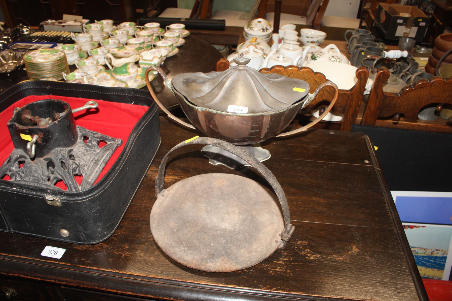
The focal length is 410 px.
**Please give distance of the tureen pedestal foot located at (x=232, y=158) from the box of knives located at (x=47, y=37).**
A straight line from the tureen pedestal foot located at (x=232, y=158) to the box of knives located at (x=47, y=37) would be 121.6 cm long.

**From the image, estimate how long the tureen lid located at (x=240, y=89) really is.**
Measured along its longest side, the tureen lid located at (x=240, y=89) is about 29.0 cm.

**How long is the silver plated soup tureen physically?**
The object referred to as the silver plated soup tureen is roughly 36.5 cm long.

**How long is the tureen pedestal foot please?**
The maximum extent of the tureen pedestal foot is roughly 16.2 cm.

